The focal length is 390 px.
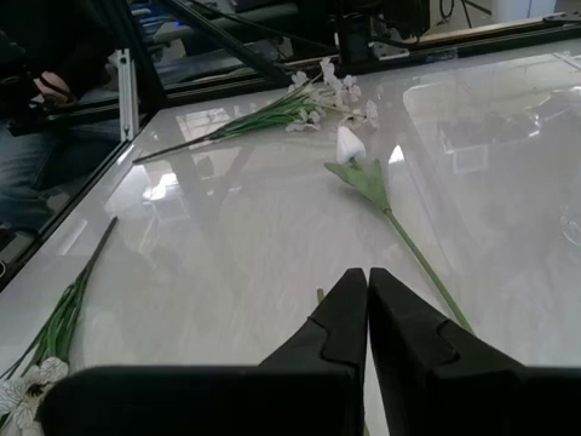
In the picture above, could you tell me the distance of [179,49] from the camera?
980 mm

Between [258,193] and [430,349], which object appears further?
[258,193]

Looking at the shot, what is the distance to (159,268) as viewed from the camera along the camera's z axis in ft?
1.168

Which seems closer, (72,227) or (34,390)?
(34,390)

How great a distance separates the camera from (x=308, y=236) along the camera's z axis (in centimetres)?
34.3

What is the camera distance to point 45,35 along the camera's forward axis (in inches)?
56.05

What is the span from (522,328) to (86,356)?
296 millimetres

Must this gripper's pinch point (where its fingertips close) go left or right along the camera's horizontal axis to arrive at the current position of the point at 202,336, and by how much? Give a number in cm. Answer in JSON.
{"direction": "left", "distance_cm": 8.3}

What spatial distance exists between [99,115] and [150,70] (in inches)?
5.27

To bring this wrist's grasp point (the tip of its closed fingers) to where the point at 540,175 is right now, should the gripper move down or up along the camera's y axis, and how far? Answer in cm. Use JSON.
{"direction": "up", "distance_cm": 5.9}

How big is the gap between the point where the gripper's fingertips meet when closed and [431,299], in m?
0.172

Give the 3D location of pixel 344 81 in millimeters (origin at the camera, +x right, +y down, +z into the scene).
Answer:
(76, -188, 536)

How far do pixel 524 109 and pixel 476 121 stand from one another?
6.2 centimetres

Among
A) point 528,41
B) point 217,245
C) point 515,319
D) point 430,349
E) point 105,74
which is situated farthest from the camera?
point 105,74

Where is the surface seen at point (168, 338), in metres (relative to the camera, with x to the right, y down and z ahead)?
(-0.086, 0.086, 0.289)

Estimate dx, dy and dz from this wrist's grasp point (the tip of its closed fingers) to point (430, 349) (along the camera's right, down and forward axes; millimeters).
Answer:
(0, 2, -47)

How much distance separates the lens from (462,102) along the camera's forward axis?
48.6 centimetres

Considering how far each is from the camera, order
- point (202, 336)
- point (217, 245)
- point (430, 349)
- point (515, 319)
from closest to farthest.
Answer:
point (430, 349)
point (515, 319)
point (202, 336)
point (217, 245)

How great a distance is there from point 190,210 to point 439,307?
0.274m

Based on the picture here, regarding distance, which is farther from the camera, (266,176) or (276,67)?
(276,67)

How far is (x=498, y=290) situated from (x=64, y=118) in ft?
2.560

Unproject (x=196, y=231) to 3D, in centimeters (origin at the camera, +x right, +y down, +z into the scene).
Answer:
(-8.9, 1.3, 38.9)

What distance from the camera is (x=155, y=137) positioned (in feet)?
2.026

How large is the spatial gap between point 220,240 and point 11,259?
0.209m

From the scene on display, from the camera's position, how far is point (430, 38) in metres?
0.678

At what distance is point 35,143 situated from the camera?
4.726ft

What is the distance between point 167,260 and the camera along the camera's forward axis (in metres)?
0.363
